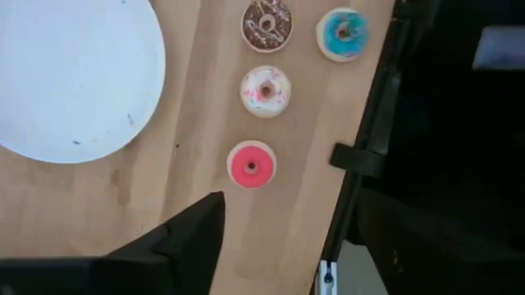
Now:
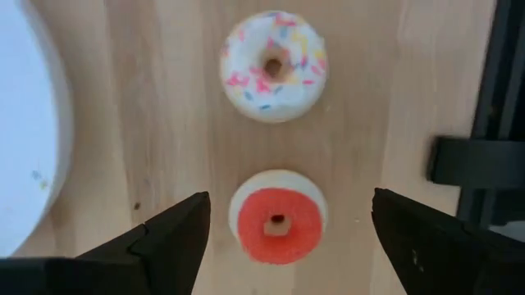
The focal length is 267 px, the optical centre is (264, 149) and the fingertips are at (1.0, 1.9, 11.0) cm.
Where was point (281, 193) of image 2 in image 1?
[257, 150]
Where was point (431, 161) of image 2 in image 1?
[332, 154]
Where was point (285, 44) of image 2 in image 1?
[273, 82]
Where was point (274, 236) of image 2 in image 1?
[248, 173]
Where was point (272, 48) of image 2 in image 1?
[267, 83]
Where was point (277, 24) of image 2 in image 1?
[272, 73]
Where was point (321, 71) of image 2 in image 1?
[286, 98]
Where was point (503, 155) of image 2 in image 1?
[366, 158]
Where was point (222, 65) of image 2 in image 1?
[243, 85]
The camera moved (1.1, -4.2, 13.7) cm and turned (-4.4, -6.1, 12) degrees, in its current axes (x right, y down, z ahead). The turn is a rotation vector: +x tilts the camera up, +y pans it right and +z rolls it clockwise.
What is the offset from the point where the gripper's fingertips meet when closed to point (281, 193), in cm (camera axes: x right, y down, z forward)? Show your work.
Same point in image 1: (257, 150)
Lens distortion: small
With the camera's turn undone = (257, 150) rotated by (4.4, 6.1, -12) degrees = (284, 128)
Shift in y = 128 − 193 = -65 px
Pixels from centre = 128 − 149 = -21 px
Depth = (focal length × move down − pixels from centre × move ahead) ÷ shift = (267 × (-4.2) − (-21) × 13.7) ÷ (-65) = (-1121.4 − (-287.7)) ÷ (-65) = -833.7 ÷ (-65) = 12.8 cm
Right of the camera = (x − centre x) × depth ÷ focal length = (281 − 264) × 12.8 ÷ 267 = 0.8 cm
Down from the camera = (y − centre y) × depth ÷ focal length = (193 − 149) × 12.8 ÷ 267 = 2.1 cm
From the fingertips = (right, down, depth) − fingertips = (0.8, 2.1, 12.8) − (1.0, 1.9, 11.0) = (-0.2, 0.2, 1.8) cm
Is that point where the fingertips would close? no
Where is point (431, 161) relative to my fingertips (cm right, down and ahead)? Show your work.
Same point in image 1: (332, 154)
Lens distortion: small
With the camera's turn undone = (332, 154) rotated by (4.4, 6.1, -12) degrees = (361, 116)
Shift in x = 361 − 431 = -70 px
Pixels from centre = 361 − 264 = 97 px
Depth = (focal length × move right − pixels from centre × move ahead) ÷ shift = (267 × 1.1 − 97 × 13.7) ÷ (-70) = (293.7 − 1328.9) ÷ (-70) = -1035.2 ÷ (-70) = 14.8 cm
Right of the camera = (x − centre x) × depth ÷ focal length = (431 − 264) × 14.8 ÷ 267 = 9.3 cm
Down from the camera = (y − centre y) × depth ÷ focal length = (161 − 149) × 14.8 ÷ 267 = 0.7 cm
From the fingertips = (right, down, depth) − fingertips = (9.3, 0.7, 14.8) − (1.0, 1.9, 11.0) = (8.3, -1.2, 3.8) cm
Is that point where the fingertips would close? no
